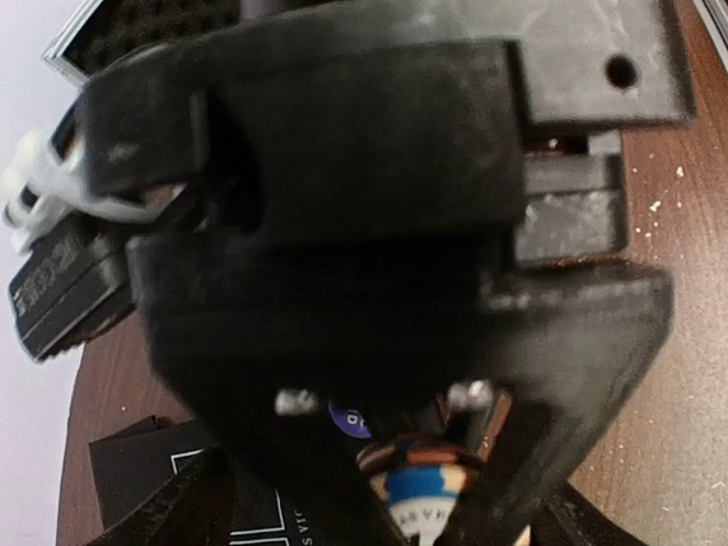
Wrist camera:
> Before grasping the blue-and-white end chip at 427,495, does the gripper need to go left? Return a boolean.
False
